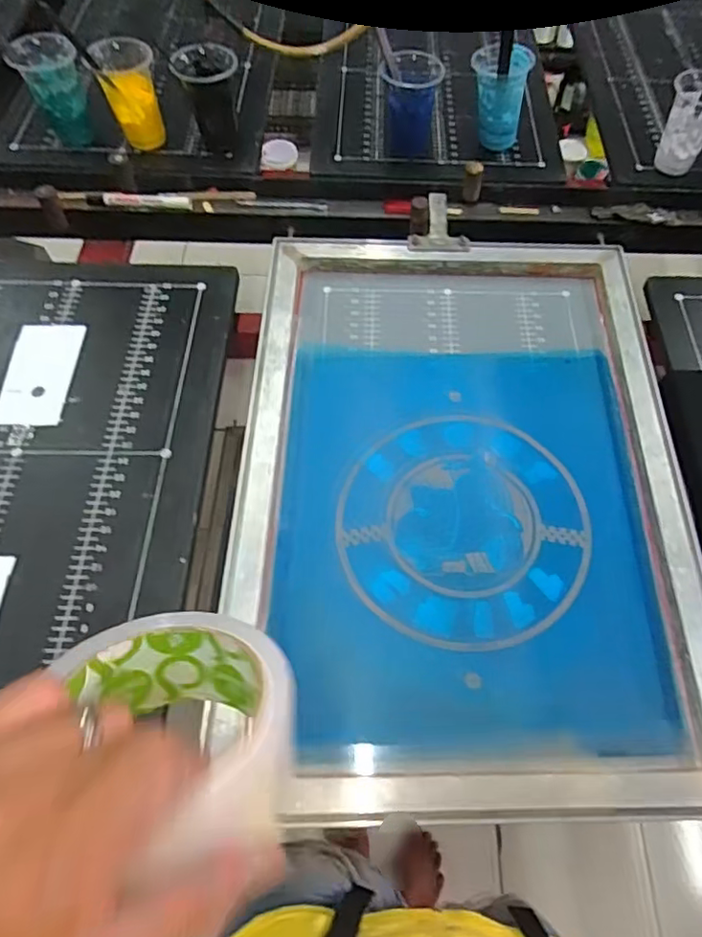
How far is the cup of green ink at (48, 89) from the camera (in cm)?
83.3
